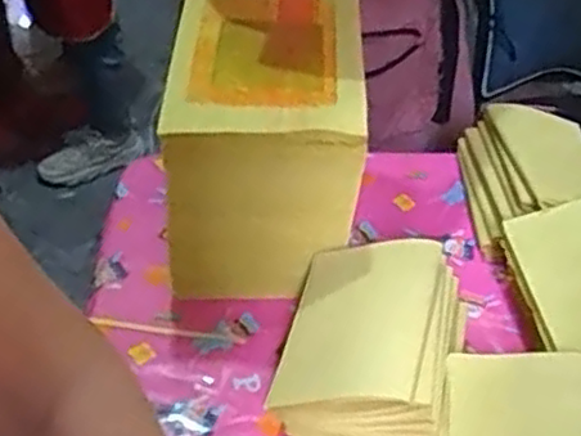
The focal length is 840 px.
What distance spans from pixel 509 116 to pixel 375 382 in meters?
0.371

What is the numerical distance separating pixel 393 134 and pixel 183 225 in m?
0.465

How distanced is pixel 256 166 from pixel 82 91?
137.5 centimetres

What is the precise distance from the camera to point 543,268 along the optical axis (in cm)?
72.2

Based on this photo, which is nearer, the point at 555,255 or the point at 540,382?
the point at 540,382

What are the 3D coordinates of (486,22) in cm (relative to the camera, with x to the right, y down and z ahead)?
(31.4, -31.4, 130.5)

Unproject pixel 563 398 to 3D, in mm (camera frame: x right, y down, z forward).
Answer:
(201, 133, 603)

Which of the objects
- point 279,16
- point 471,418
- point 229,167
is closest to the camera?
point 471,418

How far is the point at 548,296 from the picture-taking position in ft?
2.292

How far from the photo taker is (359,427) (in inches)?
24.70

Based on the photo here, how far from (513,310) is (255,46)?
0.340 meters

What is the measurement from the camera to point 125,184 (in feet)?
2.879

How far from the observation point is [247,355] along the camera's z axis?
29.07 inches

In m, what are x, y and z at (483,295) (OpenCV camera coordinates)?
(0.187, 0.075, 0.797)

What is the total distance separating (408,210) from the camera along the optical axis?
34.51 inches

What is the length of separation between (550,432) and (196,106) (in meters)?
0.364

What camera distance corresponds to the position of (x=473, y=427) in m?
0.609

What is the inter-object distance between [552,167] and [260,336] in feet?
1.048

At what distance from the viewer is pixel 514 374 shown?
627mm

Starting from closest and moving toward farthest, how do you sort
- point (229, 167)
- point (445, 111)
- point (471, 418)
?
1. point (471, 418)
2. point (229, 167)
3. point (445, 111)

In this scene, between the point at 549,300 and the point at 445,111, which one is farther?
the point at 445,111

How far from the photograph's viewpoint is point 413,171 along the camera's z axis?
0.906 m

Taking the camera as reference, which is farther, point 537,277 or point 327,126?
point 537,277
